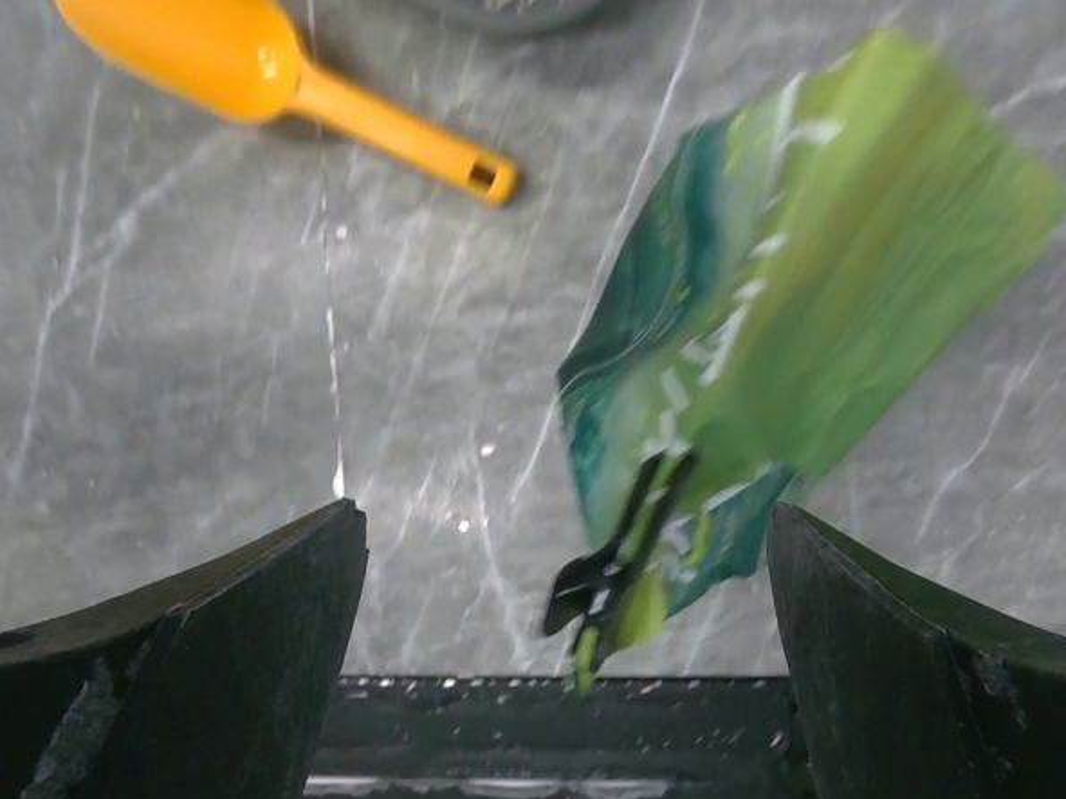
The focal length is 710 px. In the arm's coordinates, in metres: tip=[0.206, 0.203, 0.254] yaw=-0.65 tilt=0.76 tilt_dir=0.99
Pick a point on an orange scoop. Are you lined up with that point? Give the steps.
Orange scoop: at (233, 55)
Where the gripper would land, going straight down: (598, 443)
Offset right in the picture: about -0.190 m
Offset up in the picture: about 0.180 m
Picture right, in the arm's axes = (cos(yaw), sin(yaw)) = (cos(-0.65), sin(-0.65)) = (0.796, -0.605)
Picture up, in the arm's axes = (-sin(yaw), cos(yaw)) = (0.605, 0.796)
Move = offset right * picture right + offset up * picture up = -0.190 * (0.796, -0.605) + 0.180 * (0.605, 0.796) = (-0.042, 0.258) m
Target = tip + move = (0.206, 0.203) + (-0.042, 0.258) = (0.164, 0.461) m
Length of the move = sqrt((-0.042)^2 + 0.258^2) = 0.261 m
Lined up (within 0.02 m)? 0.261 >= 0.02, so no
